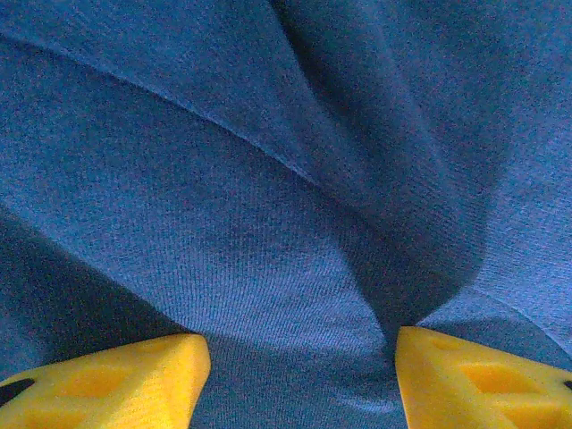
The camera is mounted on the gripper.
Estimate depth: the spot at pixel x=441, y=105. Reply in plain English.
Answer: In this image, the depth of the spot at pixel x=441, y=105 is roughly 7.3 cm.
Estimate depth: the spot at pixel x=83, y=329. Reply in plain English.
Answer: In this image, the depth of the spot at pixel x=83, y=329 is roughly 8.1 cm.
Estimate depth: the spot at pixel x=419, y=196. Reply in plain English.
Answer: In this image, the depth of the spot at pixel x=419, y=196 is roughly 7.3 cm.
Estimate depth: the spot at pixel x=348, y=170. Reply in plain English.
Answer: In this image, the depth of the spot at pixel x=348, y=170 is roughly 7.2 cm.
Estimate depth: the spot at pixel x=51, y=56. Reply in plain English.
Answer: In this image, the depth of the spot at pixel x=51, y=56 is roughly 6.2 cm.
